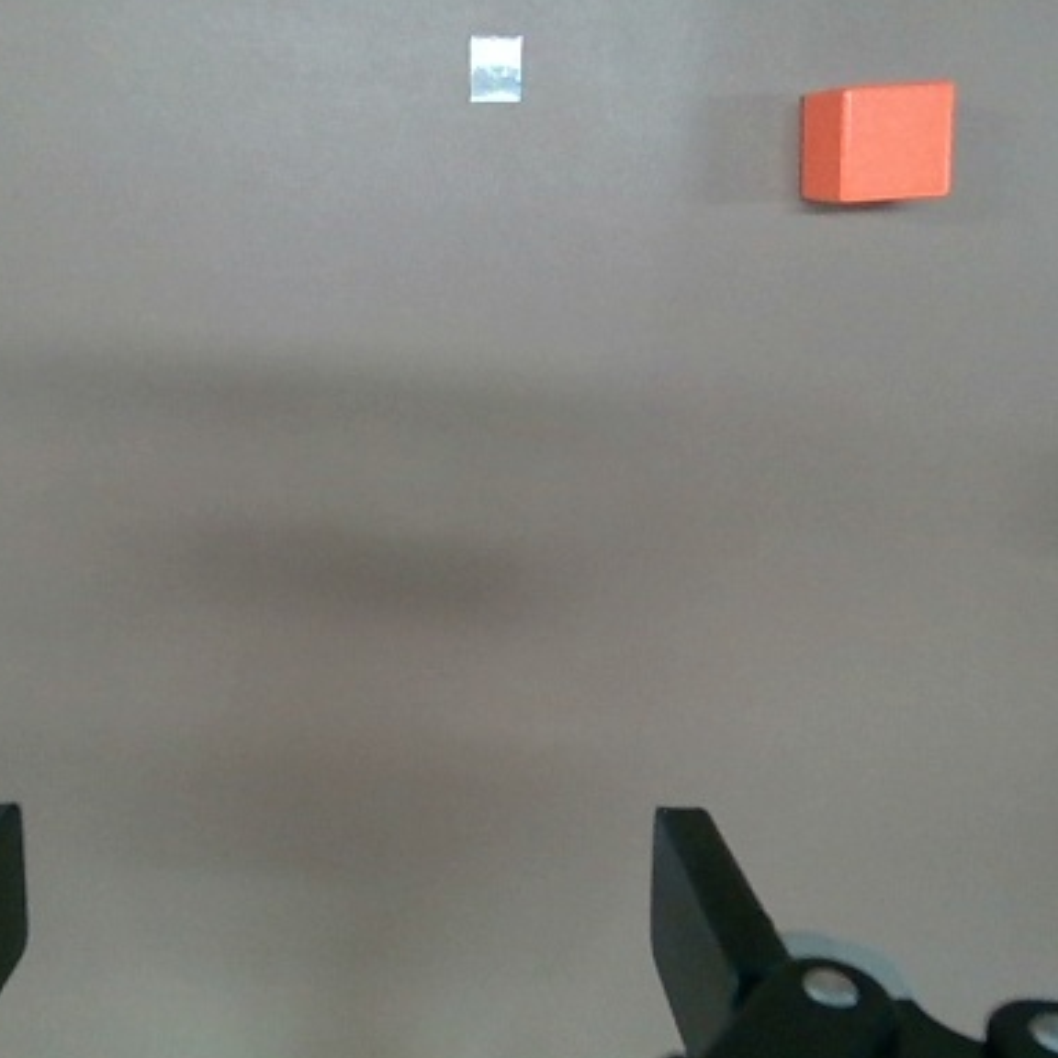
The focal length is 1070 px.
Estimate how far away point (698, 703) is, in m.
0.580
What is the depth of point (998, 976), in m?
0.626
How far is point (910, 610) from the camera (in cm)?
56.8
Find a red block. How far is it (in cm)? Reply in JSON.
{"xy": [874, 139], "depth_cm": 46.2}
